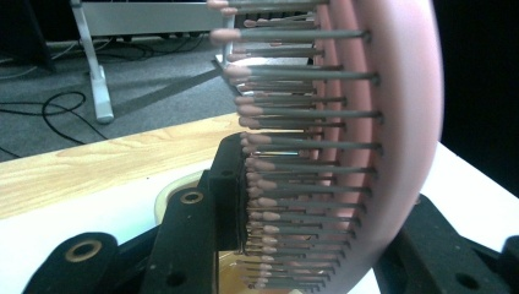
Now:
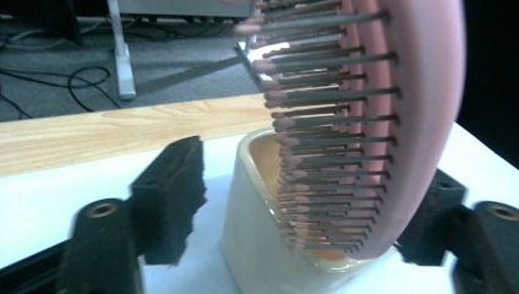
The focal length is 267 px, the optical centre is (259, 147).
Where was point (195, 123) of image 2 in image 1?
[154, 153]
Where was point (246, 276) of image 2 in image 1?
out of view
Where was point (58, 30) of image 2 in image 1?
[27, 57]
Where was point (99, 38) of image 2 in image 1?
[73, 62]
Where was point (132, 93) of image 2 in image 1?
[110, 116]
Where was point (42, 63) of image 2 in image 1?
[13, 92]
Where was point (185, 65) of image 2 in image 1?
[163, 82]
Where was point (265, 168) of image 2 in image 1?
hidden
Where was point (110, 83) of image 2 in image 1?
[87, 107]
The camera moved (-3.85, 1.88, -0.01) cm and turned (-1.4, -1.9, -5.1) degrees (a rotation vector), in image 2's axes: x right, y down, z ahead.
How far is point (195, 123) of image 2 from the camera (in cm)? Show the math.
Same point in image 1: (154, 153)
Lens distortion: small
With the camera's turn undone = (154, 153) rotated by (1.4, 1.9, 5.1) degrees = (164, 138)
Shift in x = 164 − 195 = -31 px
Pixels from centre = 164 − 259 = -95 px
Depth = (focal length × move right − pixels from centre × move ahead) ÷ shift = (267 × (-3.85) − (-95) × (-0.01)) ÷ (-31) = (-1027.95 − 0.95) ÷ (-31) = -1028.9 ÷ (-31) = 33.2 cm
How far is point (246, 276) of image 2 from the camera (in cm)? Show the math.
Same point in image 1: out of view, so can't triangulate
Estimated depth ≈ 15.9 cm
